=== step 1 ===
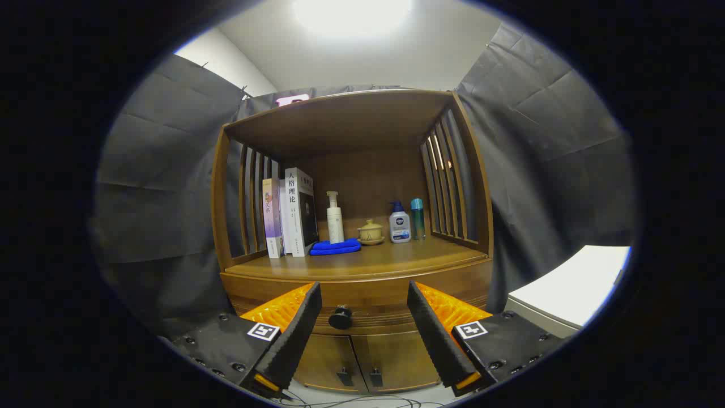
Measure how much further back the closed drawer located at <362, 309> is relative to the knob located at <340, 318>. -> 3.7 centimetres
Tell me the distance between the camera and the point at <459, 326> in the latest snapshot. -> 6.4 centimetres
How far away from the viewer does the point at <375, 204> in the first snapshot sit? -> 63.6 centimetres
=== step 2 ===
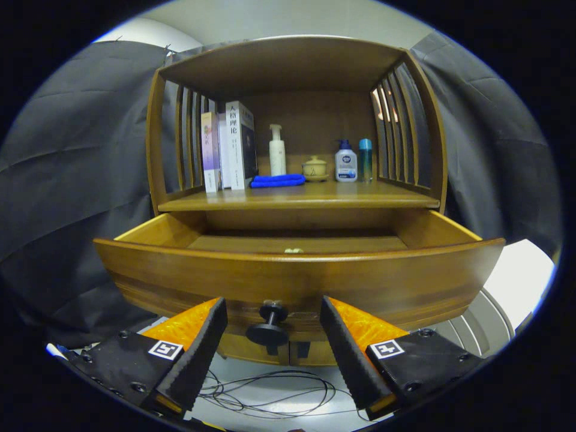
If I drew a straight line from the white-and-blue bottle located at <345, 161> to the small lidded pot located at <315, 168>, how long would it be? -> 9.0 centimetres
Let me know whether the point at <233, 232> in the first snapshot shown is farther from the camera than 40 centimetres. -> Yes
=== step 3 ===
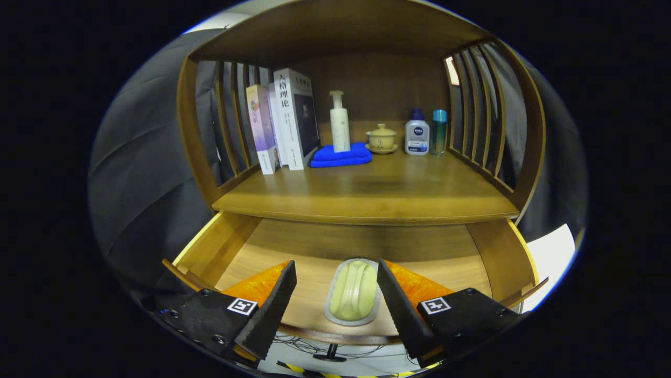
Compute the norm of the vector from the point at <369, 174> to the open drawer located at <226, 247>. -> 31.7 centimetres
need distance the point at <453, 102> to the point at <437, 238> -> 41.3 centimetres
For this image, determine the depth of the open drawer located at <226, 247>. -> 26.2 centimetres
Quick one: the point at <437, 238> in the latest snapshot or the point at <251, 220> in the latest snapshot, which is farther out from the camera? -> The point at <251, 220> in the latest snapshot
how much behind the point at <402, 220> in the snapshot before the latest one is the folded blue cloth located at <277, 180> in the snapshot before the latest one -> 7.8 centimetres
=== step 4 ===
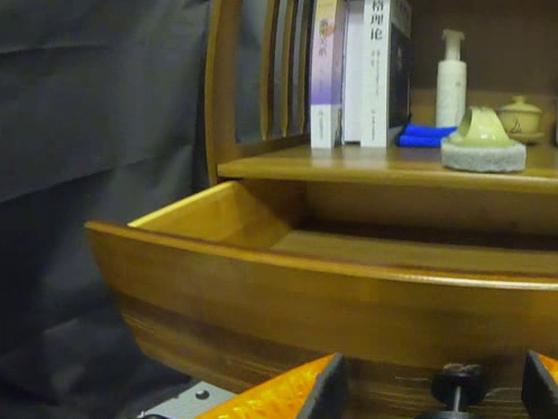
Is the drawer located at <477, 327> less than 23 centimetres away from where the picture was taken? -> Yes
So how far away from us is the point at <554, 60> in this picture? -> 42.7 centimetres
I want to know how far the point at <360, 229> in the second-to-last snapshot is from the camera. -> 34.2 centimetres
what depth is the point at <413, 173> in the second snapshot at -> 36.0 centimetres
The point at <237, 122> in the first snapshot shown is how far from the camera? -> 29.4 centimetres
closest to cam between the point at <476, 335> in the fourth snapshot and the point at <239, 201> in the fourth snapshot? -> The point at <476, 335> in the fourth snapshot
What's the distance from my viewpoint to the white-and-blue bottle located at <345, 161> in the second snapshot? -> 50.6 centimetres
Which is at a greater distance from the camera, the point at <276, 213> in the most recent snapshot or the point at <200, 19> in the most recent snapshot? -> The point at <200, 19> in the most recent snapshot
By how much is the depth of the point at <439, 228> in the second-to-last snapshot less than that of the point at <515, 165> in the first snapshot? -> 48.4 centimetres
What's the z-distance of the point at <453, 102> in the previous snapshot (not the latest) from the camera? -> 32.5 centimetres
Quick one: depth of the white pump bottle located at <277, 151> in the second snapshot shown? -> 50.6 centimetres
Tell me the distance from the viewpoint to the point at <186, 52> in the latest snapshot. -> 89.9 centimetres
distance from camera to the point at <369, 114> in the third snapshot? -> 43.3 centimetres
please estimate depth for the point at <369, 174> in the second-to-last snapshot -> 30.9 centimetres
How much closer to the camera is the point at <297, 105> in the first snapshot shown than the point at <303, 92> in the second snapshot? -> 24.0 centimetres
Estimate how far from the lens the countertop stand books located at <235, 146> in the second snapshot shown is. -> 43.6 centimetres
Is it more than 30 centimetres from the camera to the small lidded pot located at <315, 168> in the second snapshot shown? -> Yes
